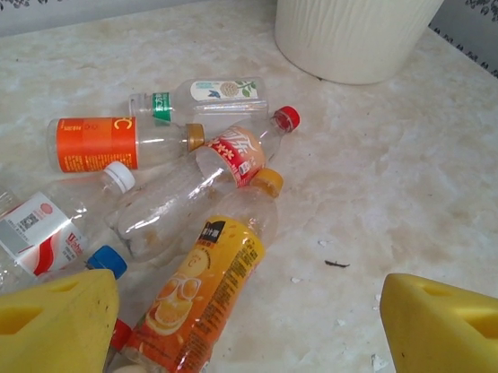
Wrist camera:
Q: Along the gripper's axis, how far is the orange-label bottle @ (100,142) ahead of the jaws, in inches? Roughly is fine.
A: Around 10 in to go.
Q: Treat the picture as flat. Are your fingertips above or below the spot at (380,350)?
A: The fingertips appear above the spot at (380,350) in the picture.
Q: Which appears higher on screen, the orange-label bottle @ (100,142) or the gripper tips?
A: In the image, the orange-label bottle @ (100,142) appears higher than the gripper tips.
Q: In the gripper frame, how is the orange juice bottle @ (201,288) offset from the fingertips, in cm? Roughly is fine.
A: It's 4 cm left, 13 cm down and 13 cm forward in the gripper's frame.
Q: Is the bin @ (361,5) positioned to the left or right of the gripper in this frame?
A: Pretty sure it's right.
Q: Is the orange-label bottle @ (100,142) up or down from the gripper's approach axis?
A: It's down.
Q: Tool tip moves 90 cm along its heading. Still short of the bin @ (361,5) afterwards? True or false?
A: False
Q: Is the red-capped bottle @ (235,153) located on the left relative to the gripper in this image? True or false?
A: True
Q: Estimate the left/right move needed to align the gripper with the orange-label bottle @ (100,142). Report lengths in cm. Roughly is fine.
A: Approximately 15 cm left.
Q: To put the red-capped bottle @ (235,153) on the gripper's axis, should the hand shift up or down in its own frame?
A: In the tool frame, the vertical direction toward the red-capped bottle @ (235,153) is down.
